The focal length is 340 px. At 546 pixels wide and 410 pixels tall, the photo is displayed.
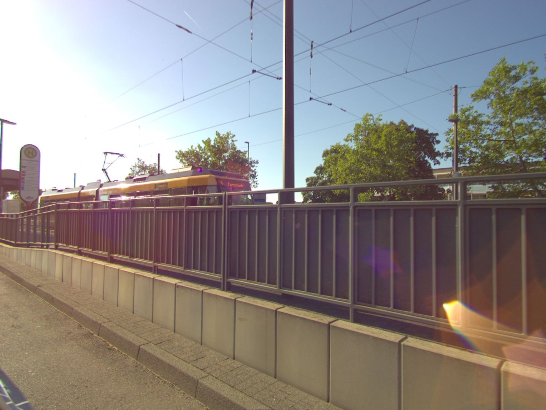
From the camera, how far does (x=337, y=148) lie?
102 feet

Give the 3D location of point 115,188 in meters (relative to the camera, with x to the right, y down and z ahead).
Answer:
(-9.44, -0.99, 20.12)

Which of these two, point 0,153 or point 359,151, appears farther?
point 359,151

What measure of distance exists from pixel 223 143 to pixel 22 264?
38.1 m

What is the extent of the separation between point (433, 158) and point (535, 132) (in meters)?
10.5

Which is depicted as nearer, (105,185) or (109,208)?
(109,208)

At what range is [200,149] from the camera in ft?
154

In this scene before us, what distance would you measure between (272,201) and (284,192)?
0.45 ft

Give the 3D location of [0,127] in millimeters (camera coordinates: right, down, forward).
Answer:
(-10883, -3011, 13315)

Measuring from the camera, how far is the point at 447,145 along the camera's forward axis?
954 inches

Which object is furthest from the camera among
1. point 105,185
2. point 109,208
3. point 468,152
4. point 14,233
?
point 468,152

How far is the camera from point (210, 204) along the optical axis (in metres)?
3.52

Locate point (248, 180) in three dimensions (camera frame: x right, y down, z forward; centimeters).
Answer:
(-106, -101, 1461)

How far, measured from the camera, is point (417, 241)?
7.02ft

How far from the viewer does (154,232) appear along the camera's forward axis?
4.28m

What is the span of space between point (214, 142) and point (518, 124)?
31.3 meters

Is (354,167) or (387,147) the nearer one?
(387,147)

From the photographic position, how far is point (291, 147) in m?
3.14

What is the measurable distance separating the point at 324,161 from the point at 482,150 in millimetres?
13396

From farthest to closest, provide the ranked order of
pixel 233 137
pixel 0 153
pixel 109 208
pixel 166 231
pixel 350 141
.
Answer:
1. pixel 233 137
2. pixel 350 141
3. pixel 0 153
4. pixel 109 208
5. pixel 166 231

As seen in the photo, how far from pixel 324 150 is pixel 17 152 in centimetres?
3182

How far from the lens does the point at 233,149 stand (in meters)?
47.0

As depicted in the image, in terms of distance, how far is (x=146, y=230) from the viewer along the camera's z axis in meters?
4.39
